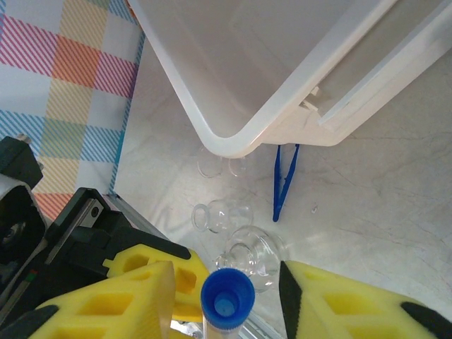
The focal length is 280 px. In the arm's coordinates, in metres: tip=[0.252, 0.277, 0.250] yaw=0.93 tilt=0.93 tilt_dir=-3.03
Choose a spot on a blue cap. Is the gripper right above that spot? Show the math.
Blue cap: at (227, 300)
Spot straight below the gripper: (227, 275)
Offset right in the image ~ 0.002 m
Offset up in the image ~ -0.007 m
Image right, in the arm's axes = (cos(yaw), sin(yaw)) = (cos(0.93), sin(0.93)) = (0.598, 0.802)
Image up, in the arm's axes = (-sin(yaw), cos(yaw)) = (-0.802, 0.598)
Move = offset right * image right + offset up * image up = 0.002 * (0.598, 0.802) + (-0.007) * (-0.802, 0.598) = (0.007, -0.003) m
New position = tip + move = (0.252, 0.277) + (0.007, -0.003) = (0.259, 0.274) m
Distance to move = sqrt(0.007**2 + (-0.003)**2) = 0.008 m
Lined up (within 0.02 m)? 0.008 < 0.02, so yes
